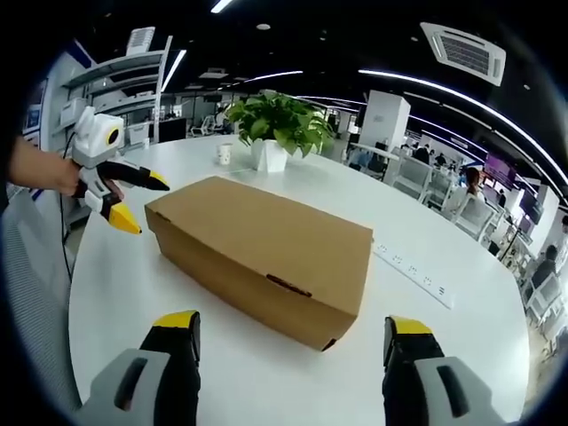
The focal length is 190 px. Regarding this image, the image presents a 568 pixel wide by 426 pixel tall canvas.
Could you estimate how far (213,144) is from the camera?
1077 mm

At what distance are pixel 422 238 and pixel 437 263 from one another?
0.110m

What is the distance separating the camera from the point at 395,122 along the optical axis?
4057 millimetres

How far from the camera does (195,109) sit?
4928 mm

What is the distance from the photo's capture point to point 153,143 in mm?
1423

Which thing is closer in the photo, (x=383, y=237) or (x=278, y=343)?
(x=278, y=343)

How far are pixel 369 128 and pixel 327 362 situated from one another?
589.1 centimetres

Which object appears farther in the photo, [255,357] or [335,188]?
[335,188]

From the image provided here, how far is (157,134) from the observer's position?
56.22 inches

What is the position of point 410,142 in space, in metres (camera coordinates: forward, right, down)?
(5.057, 4.155, -3.060)

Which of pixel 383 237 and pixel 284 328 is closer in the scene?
pixel 284 328

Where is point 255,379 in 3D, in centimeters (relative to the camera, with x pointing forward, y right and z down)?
(14.4, -3.7, 15.2)

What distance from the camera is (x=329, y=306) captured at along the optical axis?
0.133 meters

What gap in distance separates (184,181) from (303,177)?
426 millimetres

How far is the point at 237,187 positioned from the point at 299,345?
0.247m

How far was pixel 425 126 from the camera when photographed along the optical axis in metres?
4.442

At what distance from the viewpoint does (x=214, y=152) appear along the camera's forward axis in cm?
88.4

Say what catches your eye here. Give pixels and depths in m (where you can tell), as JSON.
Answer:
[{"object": "small white cup", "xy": [224, 155], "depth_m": 0.676}, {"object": "white power strip", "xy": [413, 271], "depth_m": 0.324}, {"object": "closed brown cardboard shoe box", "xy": [262, 253], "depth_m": 0.172}, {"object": "white pot", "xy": [271, 157], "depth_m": 0.632}, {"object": "round white table", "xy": [106, 293]}]
